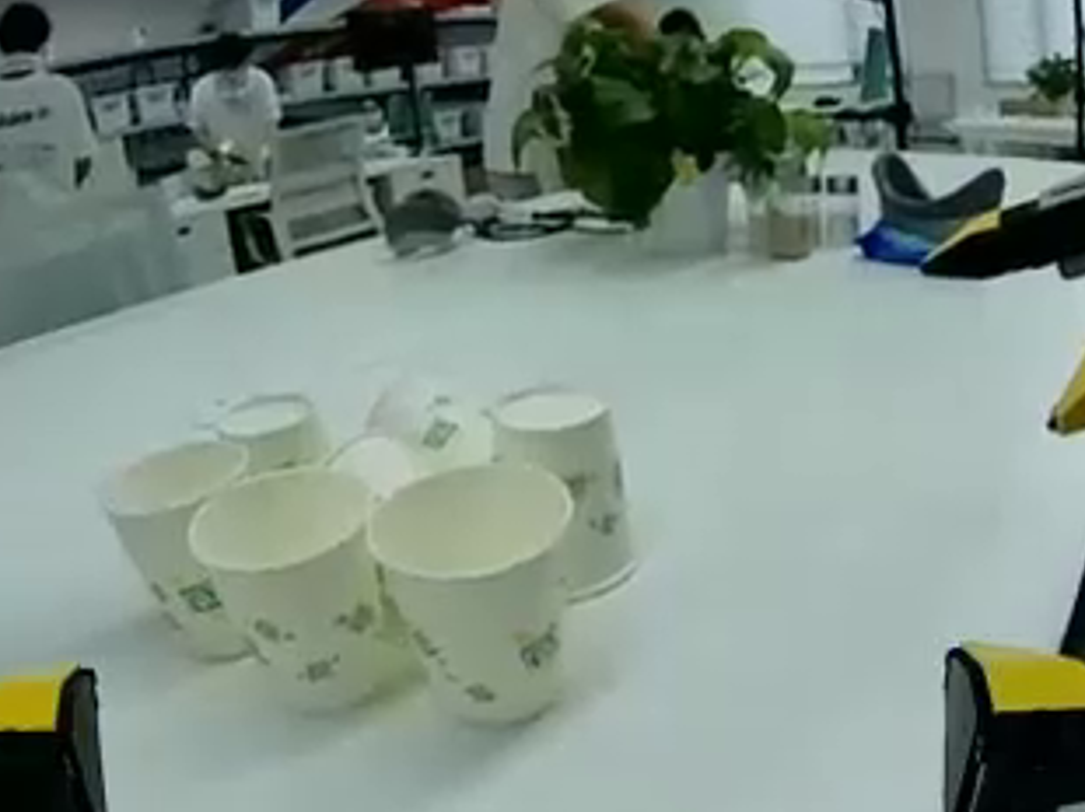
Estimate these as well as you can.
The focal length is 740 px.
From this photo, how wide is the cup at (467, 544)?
I'd put it at 59 mm.
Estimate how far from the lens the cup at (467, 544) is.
I'd estimate 283 mm.
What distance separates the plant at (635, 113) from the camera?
815 mm from the camera.
